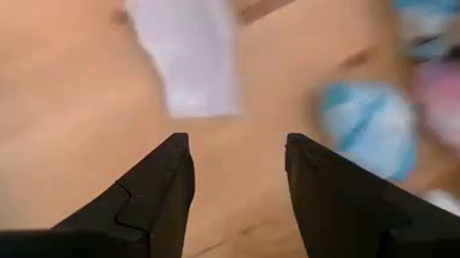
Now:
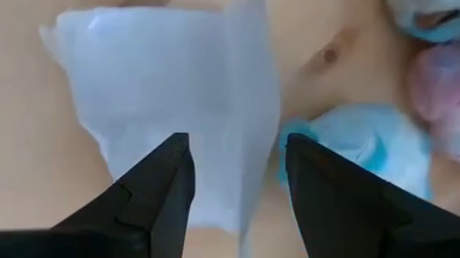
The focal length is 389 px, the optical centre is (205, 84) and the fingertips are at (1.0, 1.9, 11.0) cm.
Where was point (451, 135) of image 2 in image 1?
[432, 113]
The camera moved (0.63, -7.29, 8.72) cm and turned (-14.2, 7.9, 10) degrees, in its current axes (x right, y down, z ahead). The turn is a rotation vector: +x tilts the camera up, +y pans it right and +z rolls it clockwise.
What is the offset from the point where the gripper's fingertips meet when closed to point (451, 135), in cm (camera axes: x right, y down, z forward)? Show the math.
In image 1: (432, 113)
Lens distortion: small
Without the rotation = (432, 113) rotated by (14.2, -7.9, -10) degrees = (363, -16)
Disparity in y = -16 - 135 = -151 px
Pixels from centre = -16 - 84 = -100 px
Depth = (focal length * move down - pixels from centre * move ahead) / disparity = (389 * (-7.29) - (-100) * 8.72) / (-151) = (-2835.81 - (-872)) / (-151) = -1963.81 / (-151) = 13.0 cm
Right of the camera = (x - centre x) * depth / focal length = (451 - 205) * 13.0 / 389 = 8.2 cm
Down from the camera = (y - centre y) * depth / focal length = (135 - 84) * 13.0 / 389 = 1.7 cm
Offset = (right, down, depth) - fingertips = (8.2, 1.7, 13.0) - (1.0, 1.9, 11.0) = (7.2, -0.2, 2.0) cm
Would closing now pinch that exact spot? no
